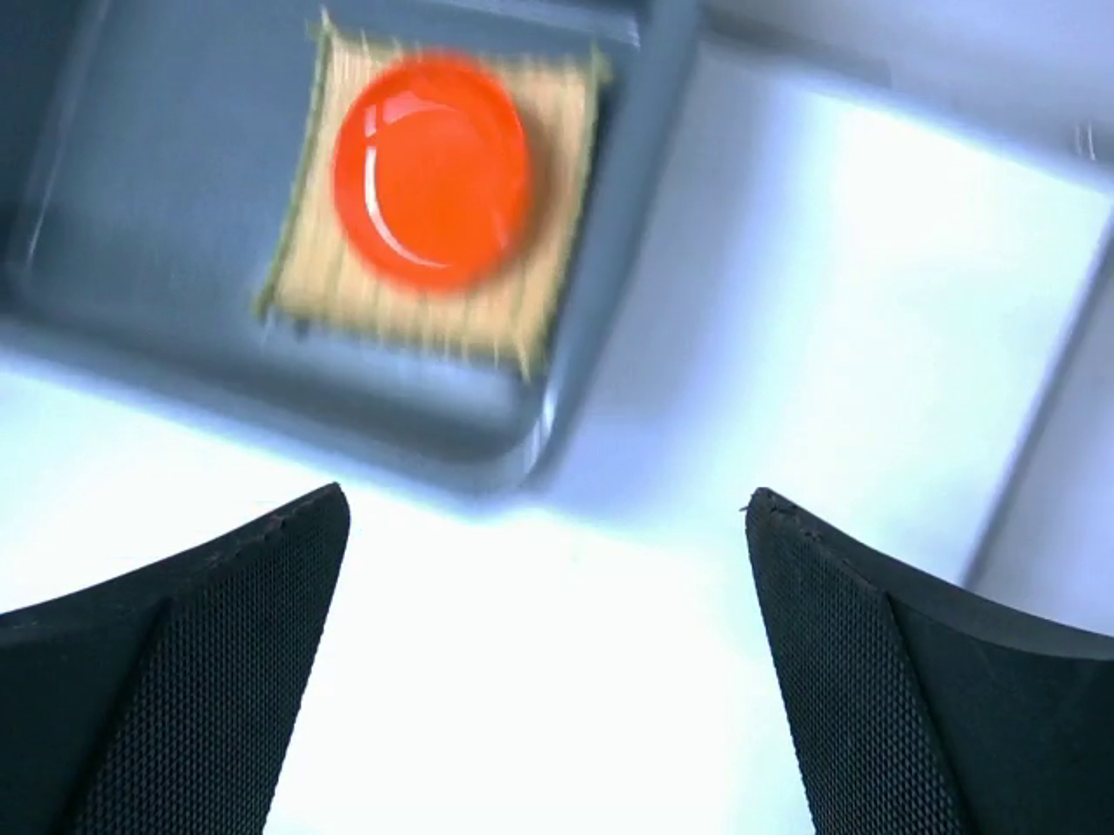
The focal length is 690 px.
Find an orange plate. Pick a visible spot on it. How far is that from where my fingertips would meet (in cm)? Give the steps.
Where the fingertips would meet: pixel (545, 500), depth: about 14.9 cm
Orange plate: pixel (430, 157), depth: about 45.1 cm
Forward = object depth - fingertip depth = 45.1 - 14.9 = 30.2 cm
Right of the fingertips: about -8.8 cm
Down from the fingertips: about -18.8 cm
Straight-line distance = sqrt(forward^2 + right^2 + down^2) = sqrt(30.2^2 + (-8.8)^2 + (-18.8)^2) = 36.6 cm
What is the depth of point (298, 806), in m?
0.483
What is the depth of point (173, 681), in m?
0.084
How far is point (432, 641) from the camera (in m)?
0.476
